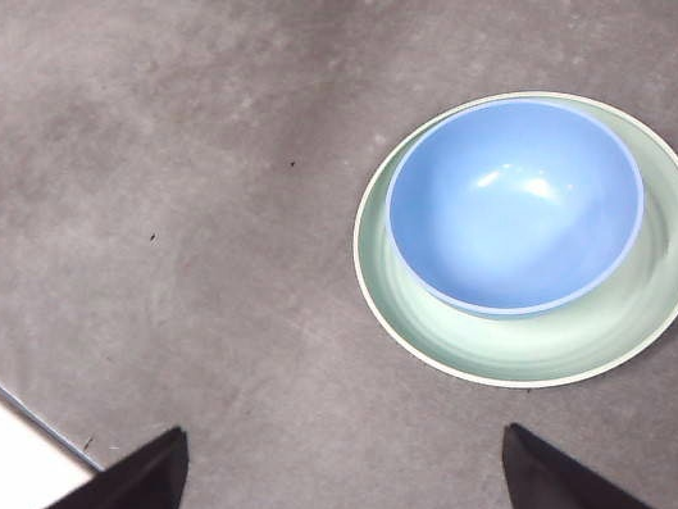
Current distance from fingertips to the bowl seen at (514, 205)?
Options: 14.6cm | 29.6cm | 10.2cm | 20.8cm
29.6cm
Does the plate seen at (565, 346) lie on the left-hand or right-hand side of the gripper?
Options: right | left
right
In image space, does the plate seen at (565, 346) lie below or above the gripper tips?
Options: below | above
above
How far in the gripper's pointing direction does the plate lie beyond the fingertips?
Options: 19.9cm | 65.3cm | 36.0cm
19.9cm
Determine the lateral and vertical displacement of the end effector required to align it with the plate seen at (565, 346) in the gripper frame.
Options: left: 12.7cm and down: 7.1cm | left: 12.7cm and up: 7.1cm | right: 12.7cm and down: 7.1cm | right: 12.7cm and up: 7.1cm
right: 12.7cm and down: 7.1cm
